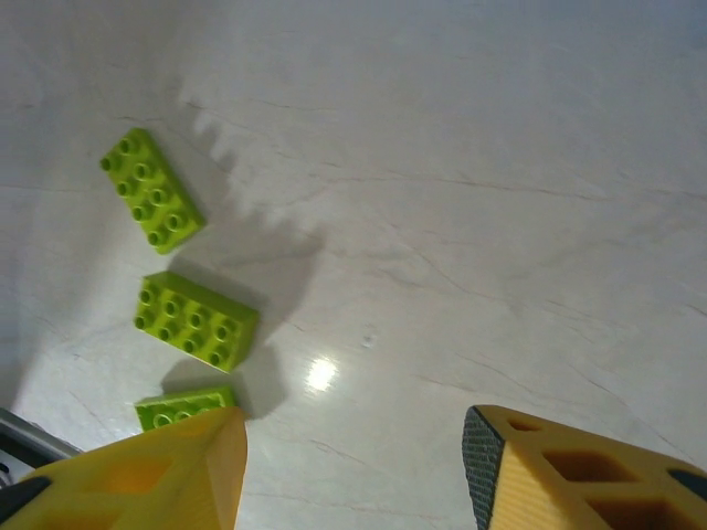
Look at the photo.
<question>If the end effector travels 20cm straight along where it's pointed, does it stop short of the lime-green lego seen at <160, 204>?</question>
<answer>Nope.</answer>
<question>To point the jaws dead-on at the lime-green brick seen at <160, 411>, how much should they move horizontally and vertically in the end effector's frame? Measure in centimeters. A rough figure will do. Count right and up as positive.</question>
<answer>[-11, -12]</answer>
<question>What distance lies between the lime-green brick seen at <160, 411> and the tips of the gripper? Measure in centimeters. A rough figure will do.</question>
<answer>21</answer>
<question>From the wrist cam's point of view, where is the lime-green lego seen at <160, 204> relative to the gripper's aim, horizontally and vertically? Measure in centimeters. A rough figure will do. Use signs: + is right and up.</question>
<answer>[-10, 0]</answer>
